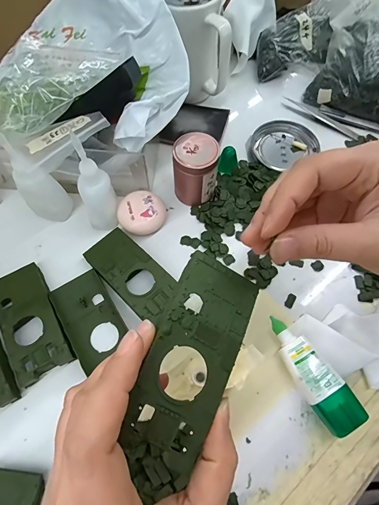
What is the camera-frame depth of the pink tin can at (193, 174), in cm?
32.4
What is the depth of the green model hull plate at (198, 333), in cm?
16.7
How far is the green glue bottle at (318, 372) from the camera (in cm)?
26.1
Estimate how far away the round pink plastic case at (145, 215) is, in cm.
32.7
